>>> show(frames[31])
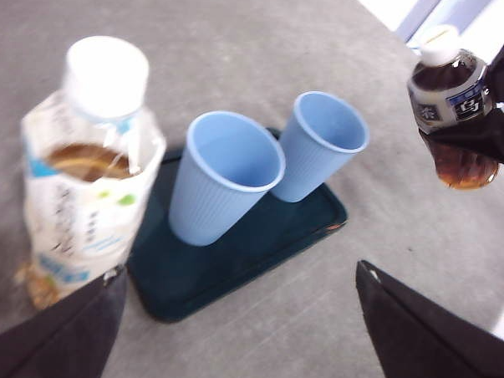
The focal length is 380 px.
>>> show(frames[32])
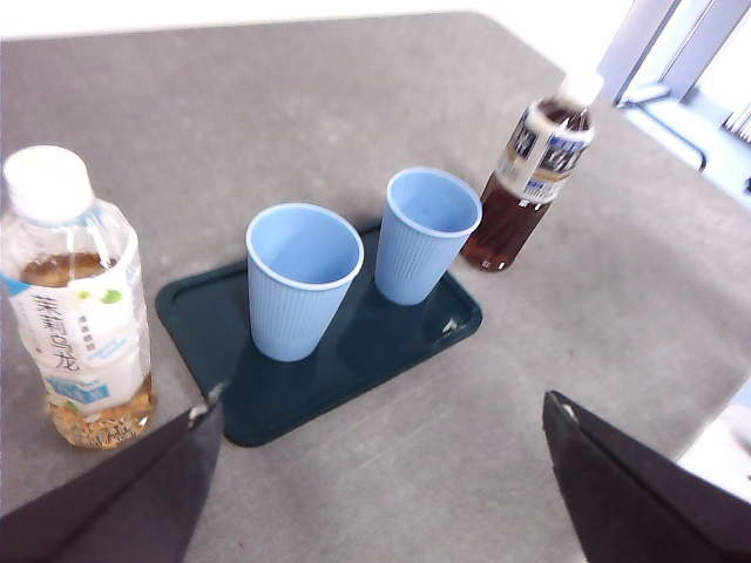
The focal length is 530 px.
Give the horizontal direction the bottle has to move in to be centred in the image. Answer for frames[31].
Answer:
right
